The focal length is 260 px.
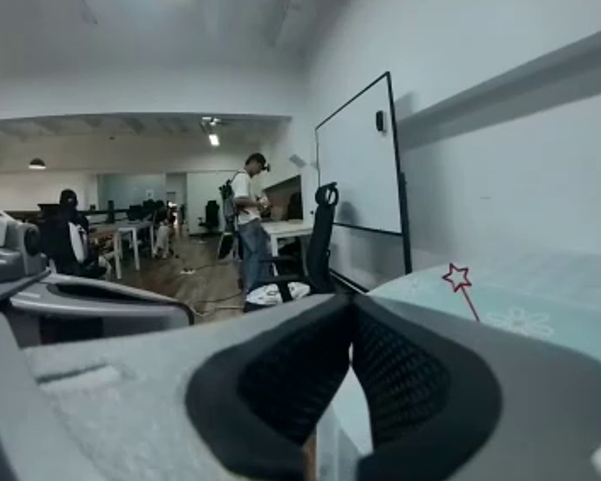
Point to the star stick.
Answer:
(458, 286)

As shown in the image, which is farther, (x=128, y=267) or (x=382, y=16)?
(x=128, y=267)

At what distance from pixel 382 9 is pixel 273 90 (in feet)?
6.706

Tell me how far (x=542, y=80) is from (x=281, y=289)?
1.639 m

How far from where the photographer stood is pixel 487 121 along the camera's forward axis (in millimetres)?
905

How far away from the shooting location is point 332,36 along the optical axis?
204.4 centimetres

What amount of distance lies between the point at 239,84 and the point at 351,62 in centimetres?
176.1

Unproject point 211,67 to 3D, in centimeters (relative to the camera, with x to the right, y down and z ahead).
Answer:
(-125.1, -214.3, 281.3)

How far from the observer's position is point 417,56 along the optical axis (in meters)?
1.053

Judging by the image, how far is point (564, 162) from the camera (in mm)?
621

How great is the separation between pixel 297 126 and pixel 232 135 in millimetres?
2650

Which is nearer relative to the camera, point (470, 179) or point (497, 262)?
point (497, 262)

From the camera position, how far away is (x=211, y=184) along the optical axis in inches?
208.91

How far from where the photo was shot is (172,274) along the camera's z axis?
160.22 inches

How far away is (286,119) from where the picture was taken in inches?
130.03

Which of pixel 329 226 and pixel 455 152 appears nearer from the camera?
pixel 455 152

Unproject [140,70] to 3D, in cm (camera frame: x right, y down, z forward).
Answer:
(-216.1, -197.8, 263.4)

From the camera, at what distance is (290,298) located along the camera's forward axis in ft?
4.990
